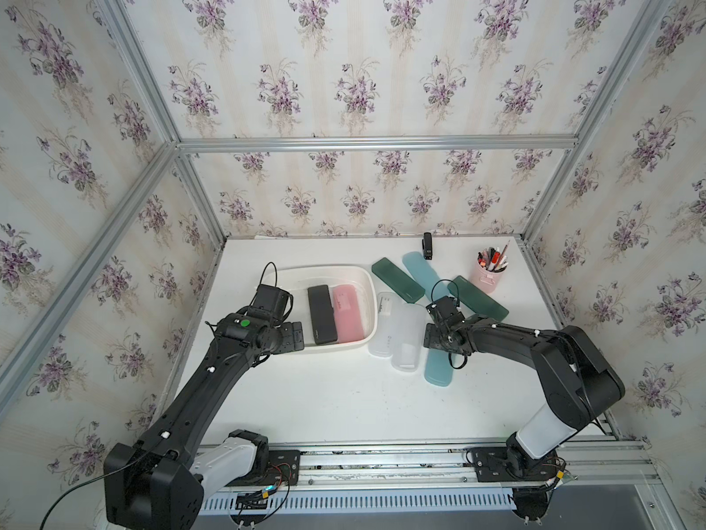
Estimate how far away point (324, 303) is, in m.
1.018
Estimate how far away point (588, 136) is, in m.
0.940
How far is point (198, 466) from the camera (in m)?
0.490
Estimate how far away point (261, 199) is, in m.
1.141
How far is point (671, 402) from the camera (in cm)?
71.6
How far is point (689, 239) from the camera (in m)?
0.680
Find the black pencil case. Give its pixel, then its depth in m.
(324, 326), 0.964 m
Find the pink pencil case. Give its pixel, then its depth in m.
(348, 319), 1.004 m
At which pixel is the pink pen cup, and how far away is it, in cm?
(491, 263), 101.6 cm
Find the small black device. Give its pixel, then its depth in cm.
(427, 243), 116.9 cm
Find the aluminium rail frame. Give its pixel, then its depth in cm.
(628, 463), 77.0 cm
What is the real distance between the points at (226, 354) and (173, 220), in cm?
66.6
